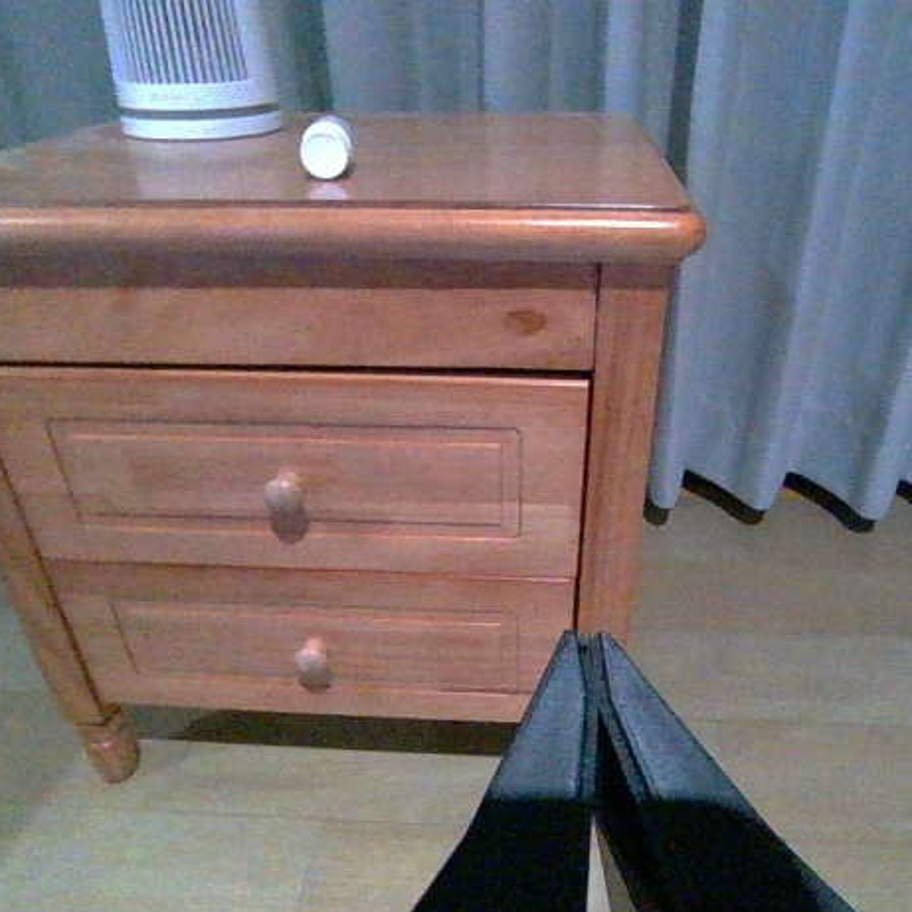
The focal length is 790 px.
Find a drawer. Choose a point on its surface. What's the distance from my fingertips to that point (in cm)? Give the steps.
Where the fingertips would meet: pixel (578, 661), depth: about 10.0 cm
Drawer: pixel (412, 473), depth: about 47.4 cm
Forward = object depth - fingertip depth = 47.4 - 10.0 = 37.4 cm
Right of the fingertips: about -7.1 cm
Down from the fingertips: about -2.9 cm
Total distance = sqrt(forward^2 + right^2 + down^2) = sqrt(37.4^2 + (-7.1)^2 + (-2.9)^2) = 38.2 cm
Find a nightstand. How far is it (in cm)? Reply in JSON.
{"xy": [299, 440], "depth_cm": 46.9}
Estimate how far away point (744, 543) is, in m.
0.985
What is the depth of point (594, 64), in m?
0.775
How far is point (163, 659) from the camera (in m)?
0.575
